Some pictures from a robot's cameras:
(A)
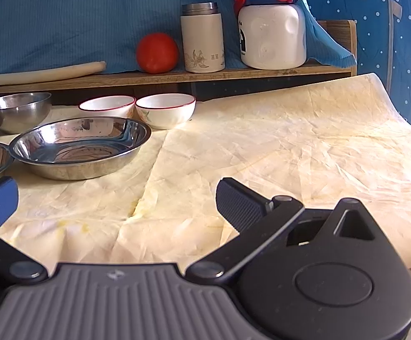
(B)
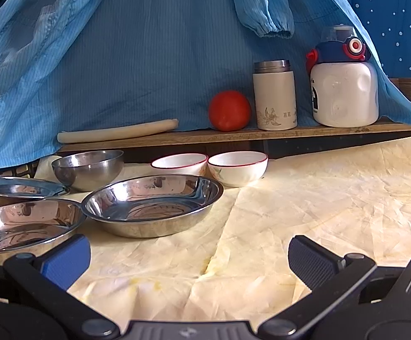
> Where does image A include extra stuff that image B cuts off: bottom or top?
Bottom.
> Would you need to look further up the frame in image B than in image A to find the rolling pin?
No.
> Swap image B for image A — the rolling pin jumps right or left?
Left.
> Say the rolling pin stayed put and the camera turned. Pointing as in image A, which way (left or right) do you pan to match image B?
Left.
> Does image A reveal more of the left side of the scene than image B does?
No.
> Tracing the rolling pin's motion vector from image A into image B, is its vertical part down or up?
Down.
